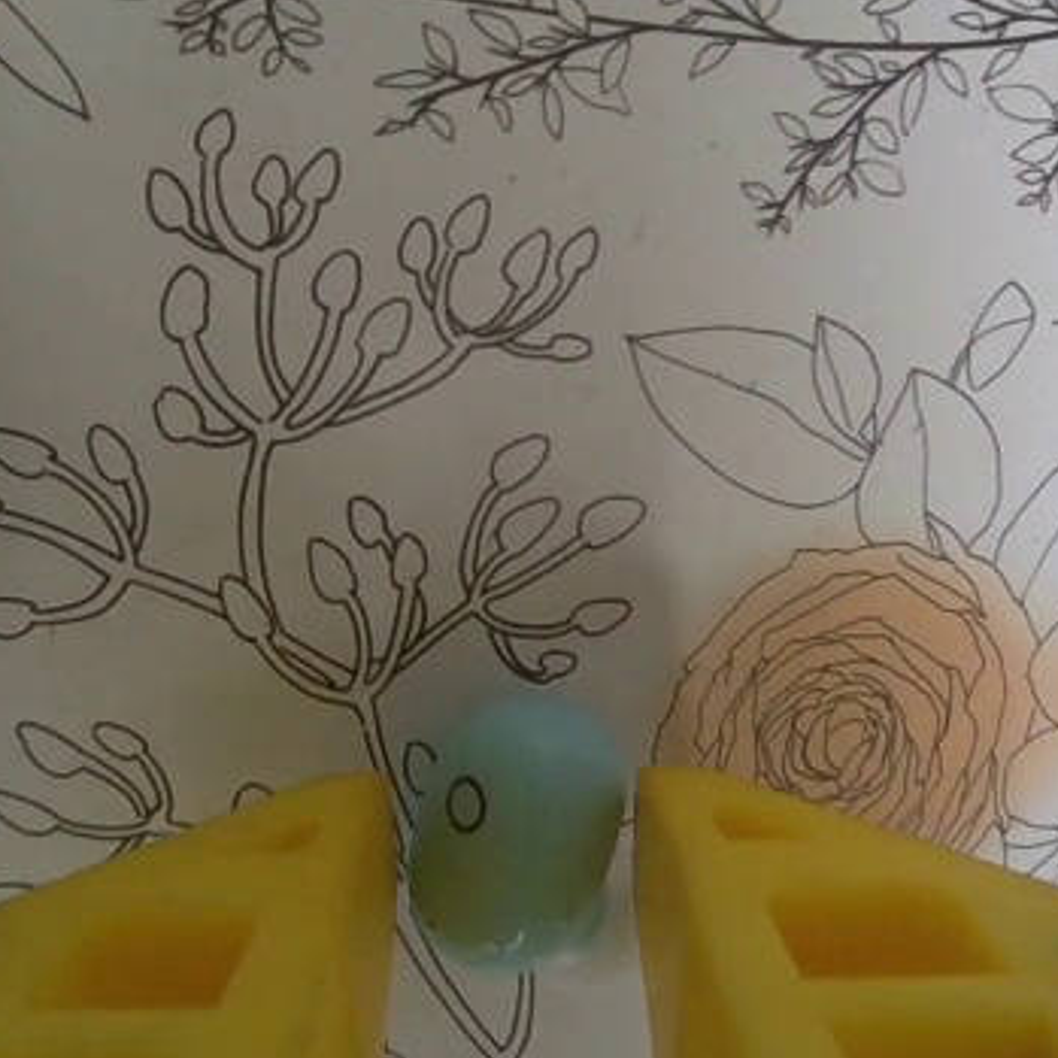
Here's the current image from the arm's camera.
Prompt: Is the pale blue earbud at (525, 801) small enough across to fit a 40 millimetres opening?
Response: Yes.

